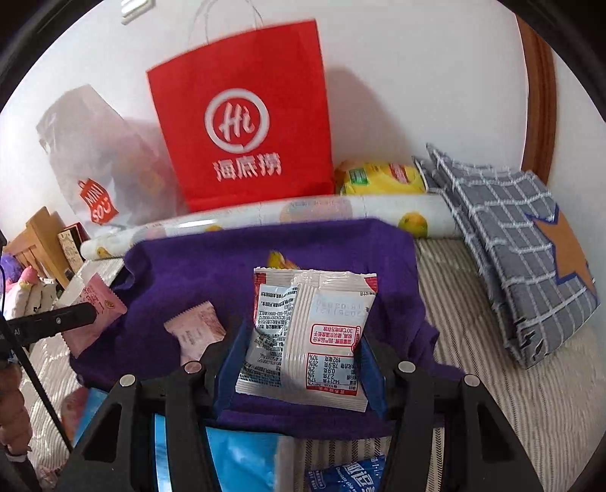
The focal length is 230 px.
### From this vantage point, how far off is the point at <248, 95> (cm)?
Maybe 21.5 centimetres.

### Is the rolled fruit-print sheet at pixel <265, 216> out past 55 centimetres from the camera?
no

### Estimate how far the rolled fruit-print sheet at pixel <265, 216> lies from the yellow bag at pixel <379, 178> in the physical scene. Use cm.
About 17.7 centimetres apart.

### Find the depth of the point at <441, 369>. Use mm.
It's roughly 133 millimetres from the lens.

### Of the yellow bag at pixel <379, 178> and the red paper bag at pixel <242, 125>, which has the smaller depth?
The red paper bag is the nearer one.

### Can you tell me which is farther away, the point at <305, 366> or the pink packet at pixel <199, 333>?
The pink packet at pixel <199, 333> lies farther out.

